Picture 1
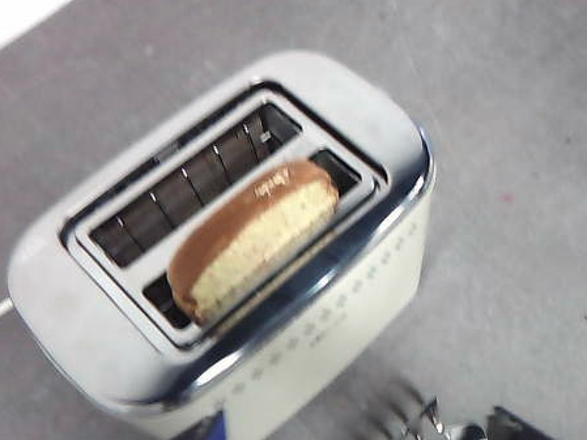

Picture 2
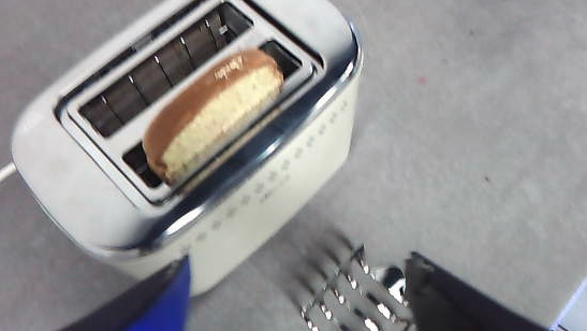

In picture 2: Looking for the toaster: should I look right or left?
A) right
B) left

B

